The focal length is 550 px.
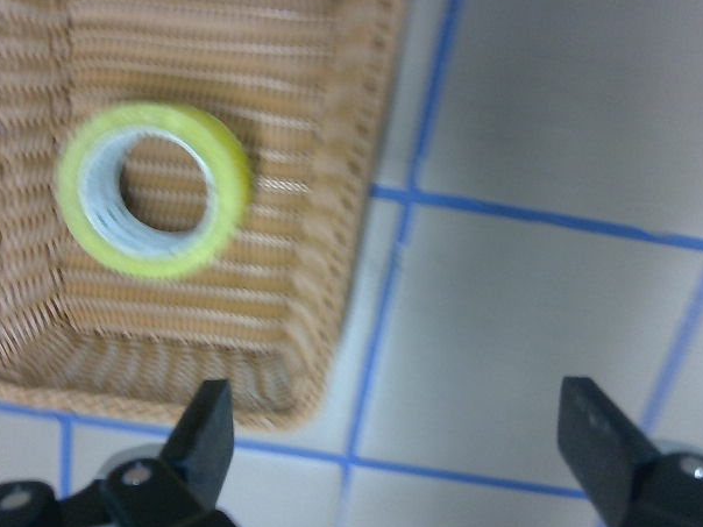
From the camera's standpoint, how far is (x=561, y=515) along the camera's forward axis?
0.492 metres

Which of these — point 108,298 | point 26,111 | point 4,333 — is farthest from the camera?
point 108,298

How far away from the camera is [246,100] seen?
1.229 feet

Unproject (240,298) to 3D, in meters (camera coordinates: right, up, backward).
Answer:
(-0.085, -0.027, -0.416)

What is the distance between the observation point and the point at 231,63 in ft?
1.206

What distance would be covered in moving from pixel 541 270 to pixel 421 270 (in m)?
0.092

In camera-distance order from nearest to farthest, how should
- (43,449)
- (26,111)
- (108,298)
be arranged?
(26,111), (108,298), (43,449)

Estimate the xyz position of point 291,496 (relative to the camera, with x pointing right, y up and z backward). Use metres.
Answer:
(-0.053, -0.208, -0.488)

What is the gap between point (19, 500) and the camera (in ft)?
0.301

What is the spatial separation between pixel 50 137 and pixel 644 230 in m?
0.434

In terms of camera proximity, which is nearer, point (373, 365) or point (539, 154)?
point (539, 154)

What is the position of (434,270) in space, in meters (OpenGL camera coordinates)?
(0.064, -0.005, -0.419)

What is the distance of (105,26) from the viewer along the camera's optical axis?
36.4cm

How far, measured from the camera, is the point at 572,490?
0.483 metres

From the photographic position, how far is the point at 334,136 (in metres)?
0.353

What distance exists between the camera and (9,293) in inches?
14.76

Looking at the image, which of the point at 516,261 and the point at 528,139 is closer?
the point at 528,139

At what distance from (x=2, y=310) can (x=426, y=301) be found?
302 mm

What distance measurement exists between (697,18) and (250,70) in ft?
0.994

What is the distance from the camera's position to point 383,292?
0.424m

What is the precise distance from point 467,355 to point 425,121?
0.621ft

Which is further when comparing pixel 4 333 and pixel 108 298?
pixel 108 298

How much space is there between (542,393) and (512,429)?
4.2cm
